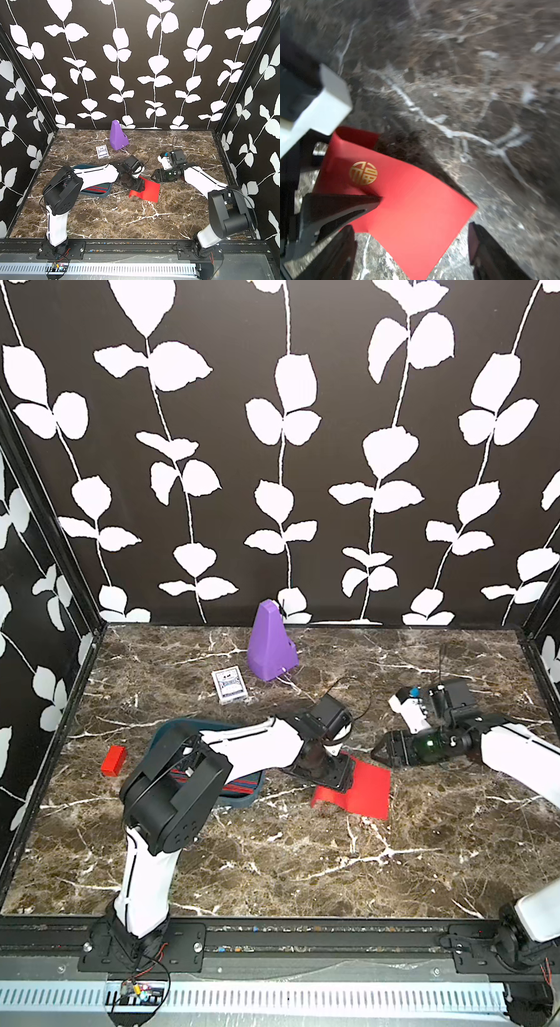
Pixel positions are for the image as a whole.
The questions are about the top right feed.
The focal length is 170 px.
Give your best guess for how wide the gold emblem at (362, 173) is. approximately 25 mm
